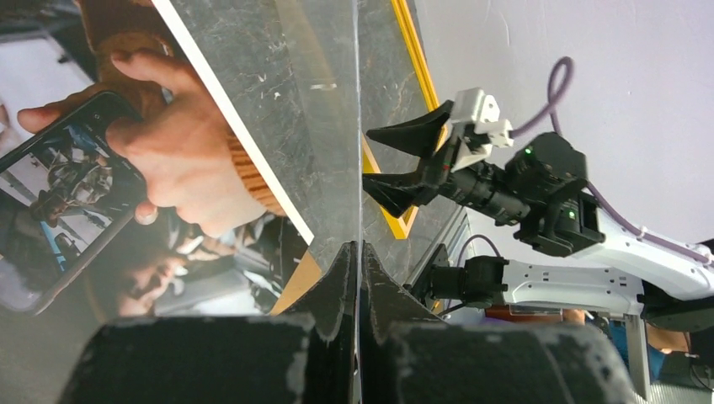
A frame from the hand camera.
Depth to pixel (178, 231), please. 283 millimetres
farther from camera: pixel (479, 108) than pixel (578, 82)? No
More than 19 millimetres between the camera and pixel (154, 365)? Yes
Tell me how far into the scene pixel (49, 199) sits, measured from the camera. 211 millimetres
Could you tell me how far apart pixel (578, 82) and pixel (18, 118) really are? 846 millimetres
